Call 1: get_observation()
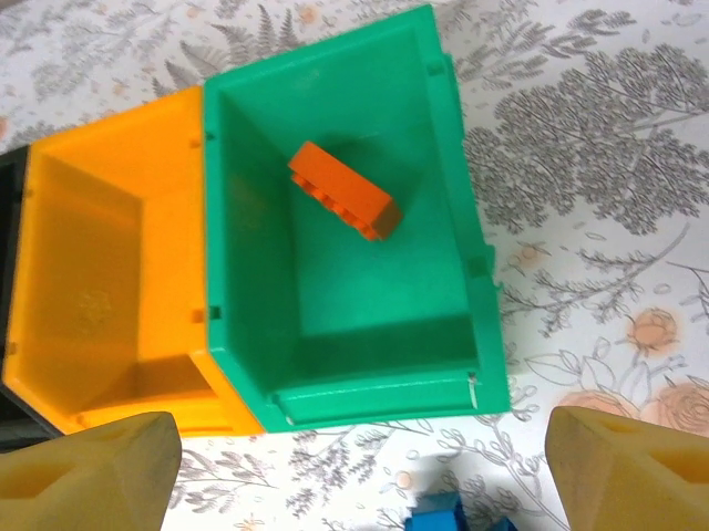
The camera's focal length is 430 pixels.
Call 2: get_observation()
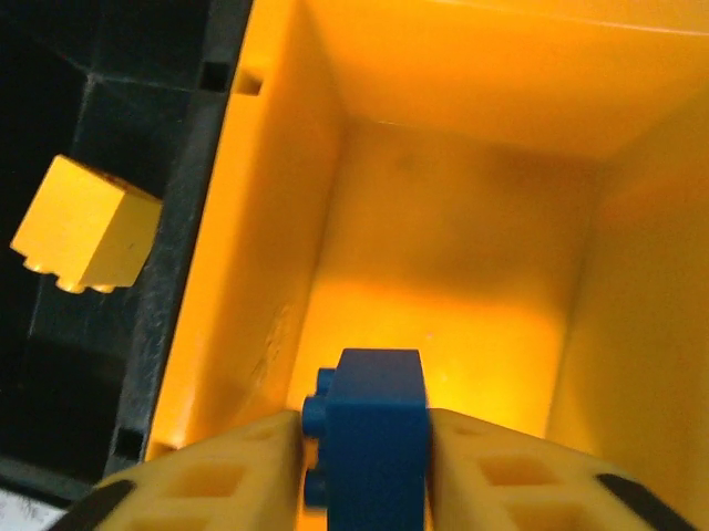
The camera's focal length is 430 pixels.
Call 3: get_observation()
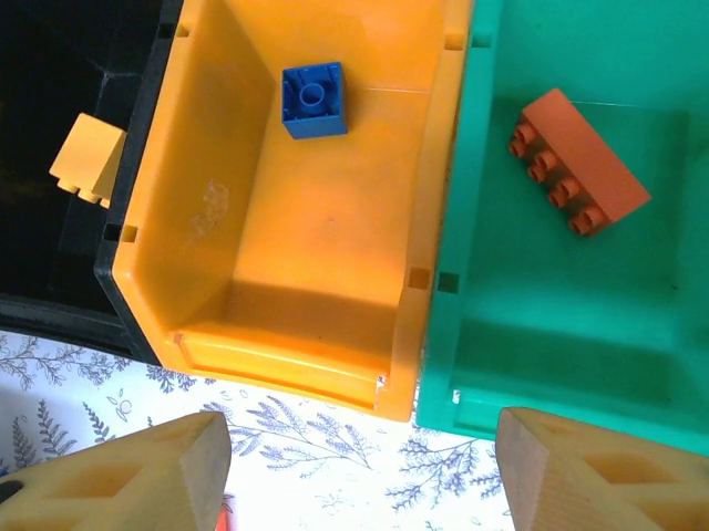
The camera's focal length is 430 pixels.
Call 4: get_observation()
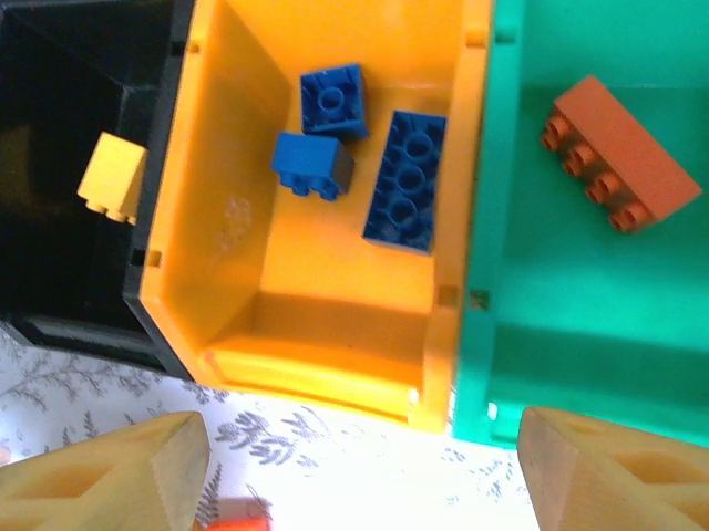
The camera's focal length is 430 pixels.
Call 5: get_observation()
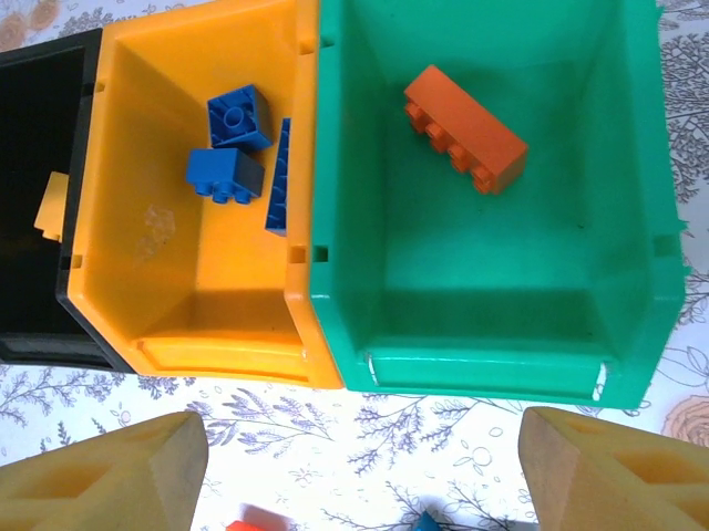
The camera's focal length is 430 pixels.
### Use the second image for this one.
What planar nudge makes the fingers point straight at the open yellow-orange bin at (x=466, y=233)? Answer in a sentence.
0.041m right and 0.013m up should do it.

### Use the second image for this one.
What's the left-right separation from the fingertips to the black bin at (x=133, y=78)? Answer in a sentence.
That's 0.098m left.

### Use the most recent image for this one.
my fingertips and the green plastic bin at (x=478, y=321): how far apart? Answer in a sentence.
I'd put it at 0.135m.

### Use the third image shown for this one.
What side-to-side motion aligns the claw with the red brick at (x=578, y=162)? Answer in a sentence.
I'd say 0.094m right.

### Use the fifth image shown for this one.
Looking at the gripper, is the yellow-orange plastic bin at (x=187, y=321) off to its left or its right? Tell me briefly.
Left, that's it.

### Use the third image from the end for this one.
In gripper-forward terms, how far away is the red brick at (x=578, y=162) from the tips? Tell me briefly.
Approximately 0.115m.

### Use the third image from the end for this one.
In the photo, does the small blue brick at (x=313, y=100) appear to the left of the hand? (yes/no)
Yes.

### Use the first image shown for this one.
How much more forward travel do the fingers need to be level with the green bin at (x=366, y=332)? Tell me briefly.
Roughly 0.136m ahead of the tips.

